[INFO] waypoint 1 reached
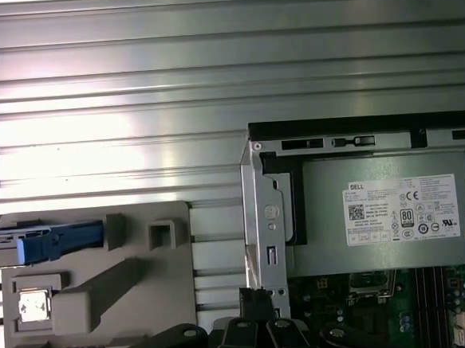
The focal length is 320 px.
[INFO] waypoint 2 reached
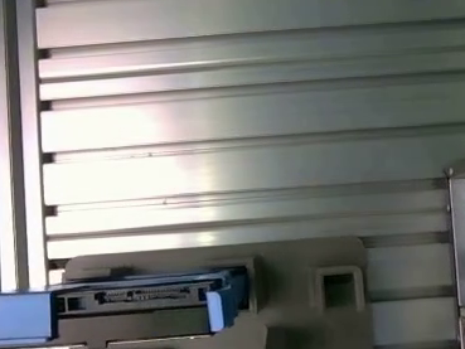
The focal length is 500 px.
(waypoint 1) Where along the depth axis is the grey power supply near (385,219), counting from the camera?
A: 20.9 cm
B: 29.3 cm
A
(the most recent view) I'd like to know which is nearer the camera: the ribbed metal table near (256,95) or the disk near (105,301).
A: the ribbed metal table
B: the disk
B
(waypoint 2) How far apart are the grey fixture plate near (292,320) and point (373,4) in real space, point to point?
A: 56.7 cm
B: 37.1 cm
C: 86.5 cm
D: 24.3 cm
D
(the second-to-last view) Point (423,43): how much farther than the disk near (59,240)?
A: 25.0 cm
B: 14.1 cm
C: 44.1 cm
B
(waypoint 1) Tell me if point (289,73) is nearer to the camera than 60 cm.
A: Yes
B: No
A
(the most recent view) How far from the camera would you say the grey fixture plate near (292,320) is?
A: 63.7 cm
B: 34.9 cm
B
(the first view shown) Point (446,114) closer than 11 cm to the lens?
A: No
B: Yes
A
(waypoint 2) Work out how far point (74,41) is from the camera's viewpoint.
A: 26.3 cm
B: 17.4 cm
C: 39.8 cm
C
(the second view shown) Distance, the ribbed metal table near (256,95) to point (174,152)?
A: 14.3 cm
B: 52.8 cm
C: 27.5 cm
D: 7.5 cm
D
